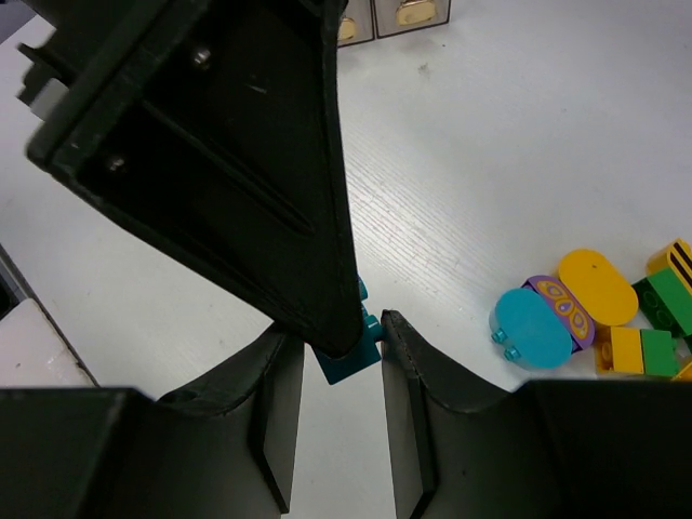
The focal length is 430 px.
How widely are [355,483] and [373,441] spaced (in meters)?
0.283

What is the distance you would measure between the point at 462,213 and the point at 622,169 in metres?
0.143

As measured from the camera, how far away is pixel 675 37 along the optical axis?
400mm

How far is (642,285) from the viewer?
12.53 inches

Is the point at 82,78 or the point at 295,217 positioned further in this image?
the point at 295,217

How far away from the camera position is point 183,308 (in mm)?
392

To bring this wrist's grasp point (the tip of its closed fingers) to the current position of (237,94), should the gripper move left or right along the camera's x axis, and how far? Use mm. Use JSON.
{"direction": "left", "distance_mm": 25}

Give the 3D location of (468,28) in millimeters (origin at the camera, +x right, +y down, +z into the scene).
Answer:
(133, -240, 442)

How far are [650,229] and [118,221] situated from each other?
39.5 centimetres

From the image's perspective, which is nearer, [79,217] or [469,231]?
[469,231]

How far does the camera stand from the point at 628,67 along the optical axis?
39.8 cm

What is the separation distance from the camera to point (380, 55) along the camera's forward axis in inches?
17.68

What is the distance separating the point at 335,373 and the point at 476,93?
1.214ft

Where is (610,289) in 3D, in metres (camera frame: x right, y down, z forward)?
(0.195, 0.023, 0.307)

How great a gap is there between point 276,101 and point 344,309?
0.186 feet

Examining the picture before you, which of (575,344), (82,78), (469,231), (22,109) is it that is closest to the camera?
(82,78)

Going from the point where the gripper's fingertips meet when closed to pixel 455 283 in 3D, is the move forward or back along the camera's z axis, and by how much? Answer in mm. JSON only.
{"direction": "forward", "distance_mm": 209}

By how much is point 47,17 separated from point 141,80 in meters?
0.054

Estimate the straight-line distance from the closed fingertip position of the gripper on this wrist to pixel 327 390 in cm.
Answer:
21.5

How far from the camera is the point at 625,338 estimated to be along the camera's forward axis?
29.4cm

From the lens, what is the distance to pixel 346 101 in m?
0.437

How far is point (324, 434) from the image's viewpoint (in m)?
0.335

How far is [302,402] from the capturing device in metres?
0.081

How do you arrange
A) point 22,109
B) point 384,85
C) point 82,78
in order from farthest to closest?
point 22,109 > point 384,85 > point 82,78

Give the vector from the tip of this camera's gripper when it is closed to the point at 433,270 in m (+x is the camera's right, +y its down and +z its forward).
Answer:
(0.078, -0.010, 0.216)

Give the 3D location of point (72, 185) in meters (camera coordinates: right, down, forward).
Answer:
(-0.055, -0.015, 0.087)

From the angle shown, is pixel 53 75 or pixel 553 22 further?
pixel 553 22
